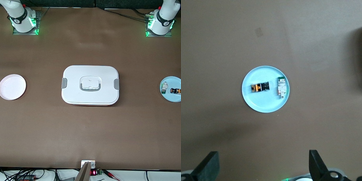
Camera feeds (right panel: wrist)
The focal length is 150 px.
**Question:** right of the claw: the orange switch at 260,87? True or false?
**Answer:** false

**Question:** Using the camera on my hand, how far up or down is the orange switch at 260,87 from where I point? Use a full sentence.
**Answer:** For the arm to point straight at the orange switch at 260,87, its up/down shift in the gripper's own frame is 0.058m up.

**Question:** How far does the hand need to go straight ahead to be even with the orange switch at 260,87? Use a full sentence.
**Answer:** The fingertips would draw even with the orange switch at 260,87 after a forward move of 0.417m.

